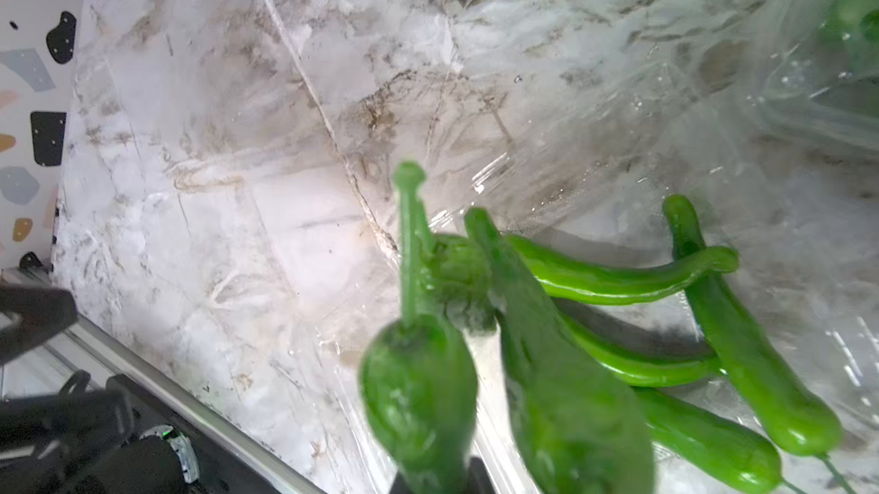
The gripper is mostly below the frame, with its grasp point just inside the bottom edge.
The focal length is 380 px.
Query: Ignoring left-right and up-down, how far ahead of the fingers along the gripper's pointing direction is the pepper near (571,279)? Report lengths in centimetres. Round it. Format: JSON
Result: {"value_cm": 10}
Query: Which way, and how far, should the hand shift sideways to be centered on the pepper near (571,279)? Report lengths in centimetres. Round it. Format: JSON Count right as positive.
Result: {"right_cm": 6}
